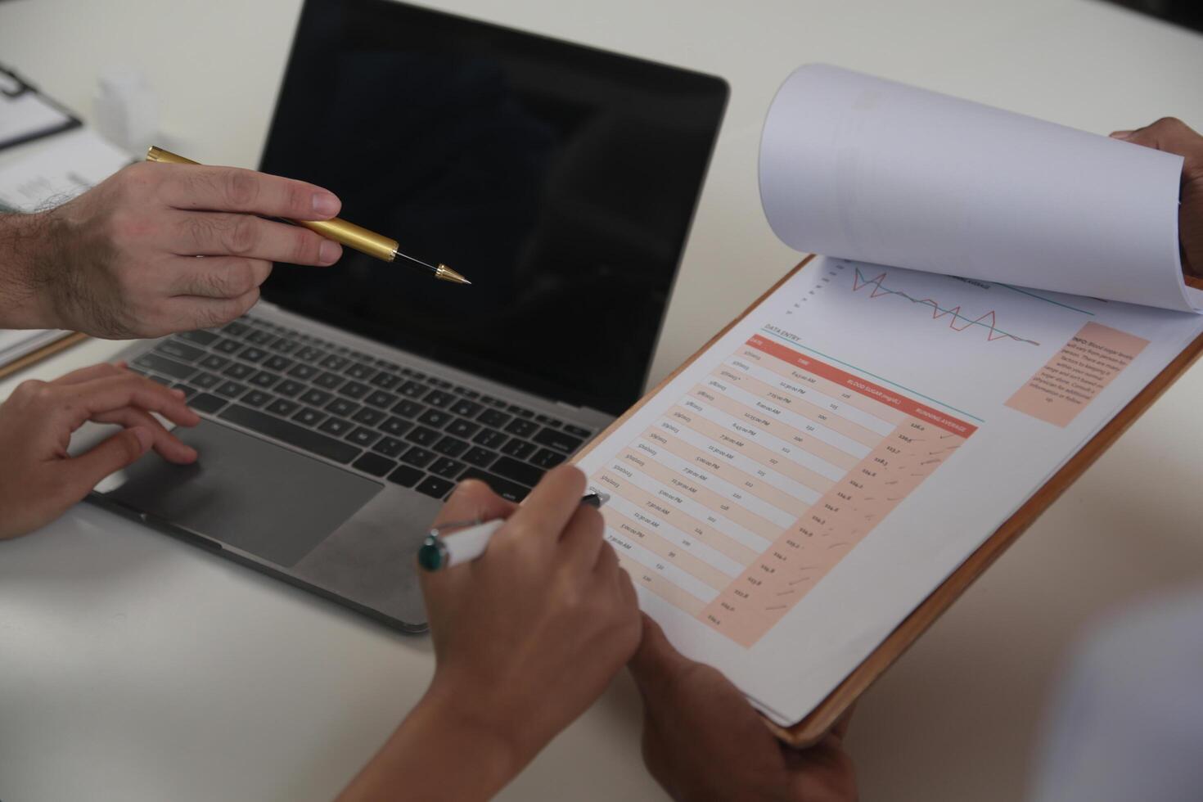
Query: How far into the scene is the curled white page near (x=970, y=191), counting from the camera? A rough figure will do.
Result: Somewhere near 0.76 m.
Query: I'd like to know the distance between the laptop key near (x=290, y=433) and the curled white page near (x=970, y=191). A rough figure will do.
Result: About 0.40 m.
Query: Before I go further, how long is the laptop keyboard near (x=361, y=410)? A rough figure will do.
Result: 0.26 m end to end.
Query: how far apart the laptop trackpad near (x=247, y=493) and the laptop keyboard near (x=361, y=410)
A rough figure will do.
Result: They're about 0.09 m apart.
